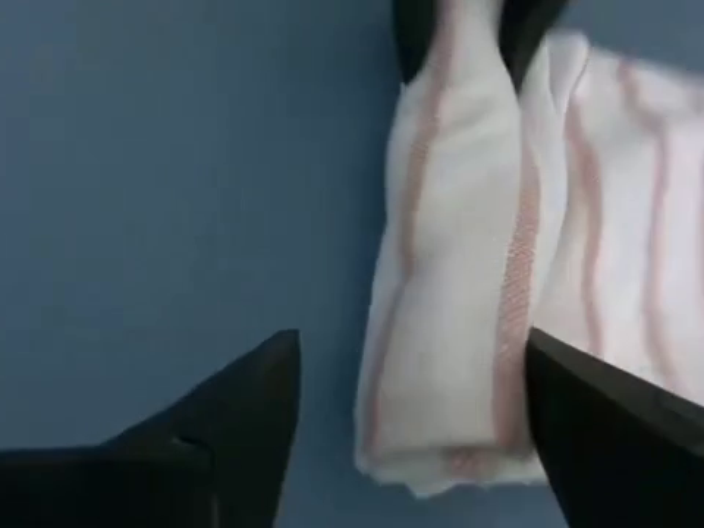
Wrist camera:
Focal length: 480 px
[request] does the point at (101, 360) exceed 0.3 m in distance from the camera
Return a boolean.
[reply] False
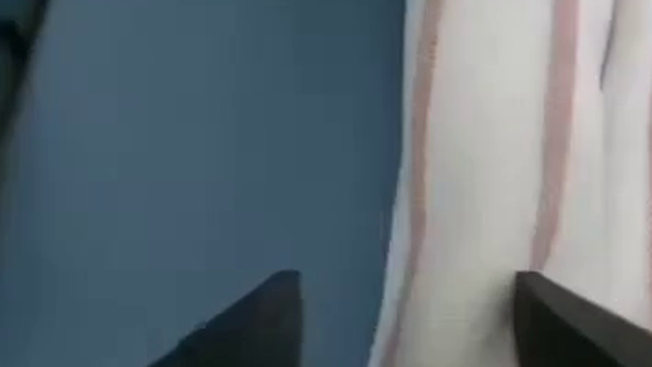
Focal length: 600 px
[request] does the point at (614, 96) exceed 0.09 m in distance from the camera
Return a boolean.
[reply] True
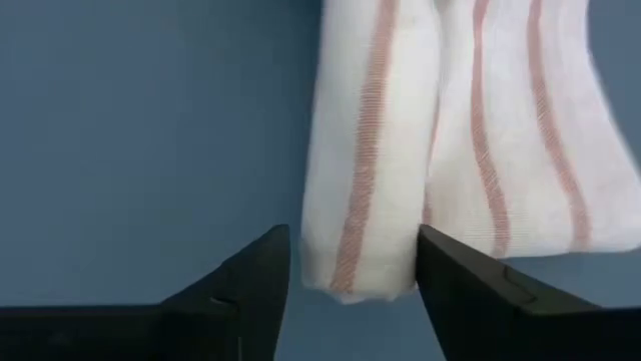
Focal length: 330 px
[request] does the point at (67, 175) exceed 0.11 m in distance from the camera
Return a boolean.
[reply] True
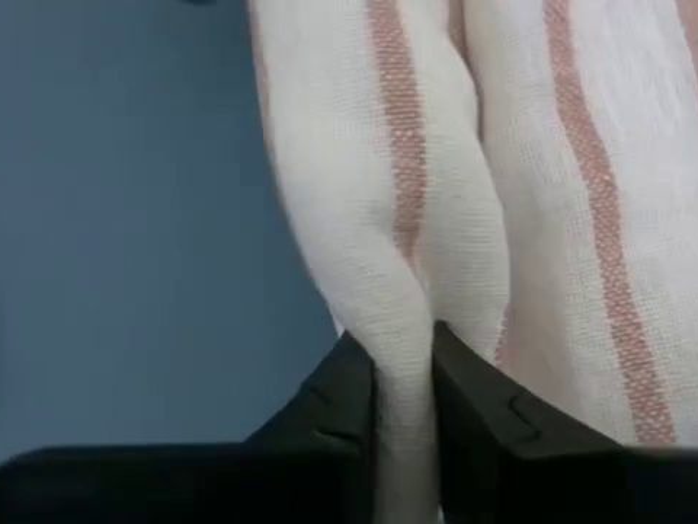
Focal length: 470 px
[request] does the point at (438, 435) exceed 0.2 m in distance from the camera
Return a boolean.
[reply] False
